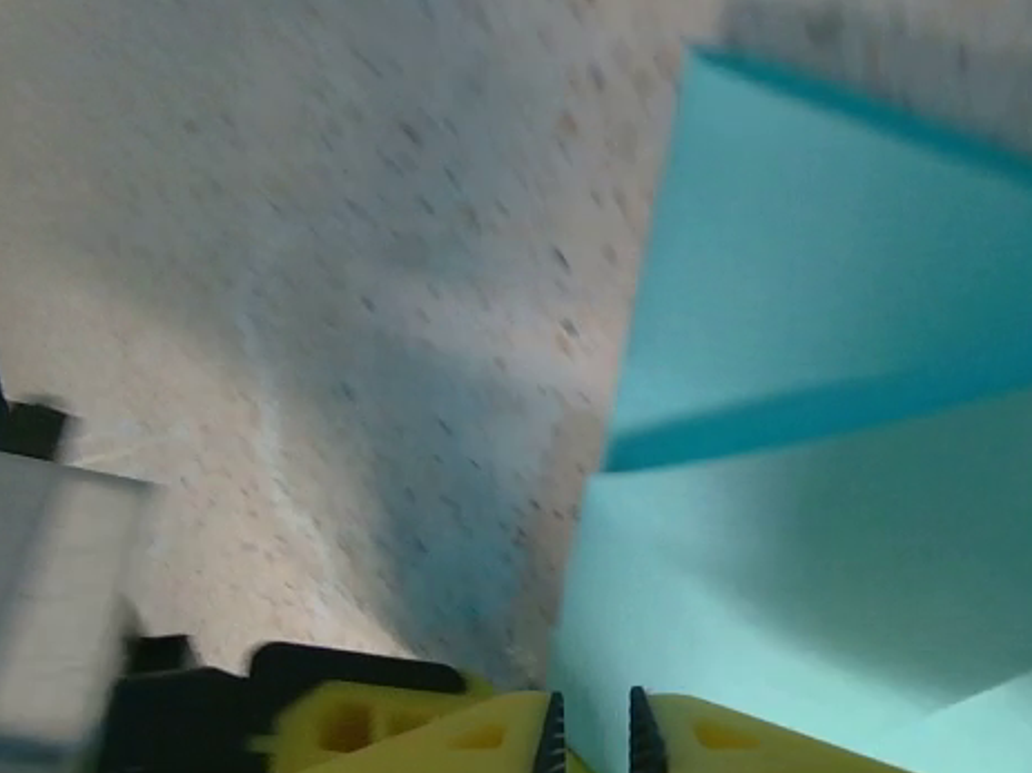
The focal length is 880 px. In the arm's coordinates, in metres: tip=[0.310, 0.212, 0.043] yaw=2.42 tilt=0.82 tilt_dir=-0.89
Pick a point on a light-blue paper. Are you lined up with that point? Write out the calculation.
Light-blue paper: pixel (941, 502)
Going straight down, the gripper lands at: (787, 612)
Gap right in the image ~ 0.018 m
Gap up in the image ~ 0.023 m
Image right, in the arm's axes = (cos(yaw), sin(yaw)) = (cos(2.42), sin(2.42)) = (-0.751, 0.661)
Image up, in the arm's axes = (-sin(yaw), cos(yaw)) = (-0.661, -0.751)
Move = gap right * image right + gap up * image up = 0.018 * (-0.751, 0.661) + 0.023 * (-0.661, -0.751) = (-0.029, -0.005) m
Goal = tip + move = (0.310, 0.212) + (-0.029, -0.005) = (0.281, 0.207) m
Length of the move = sqrt((-0.029)**2 + (-0.005)**2) = 0.029 m
Lined up (within 0.02 m)? 0.029 >= 0.02, so no
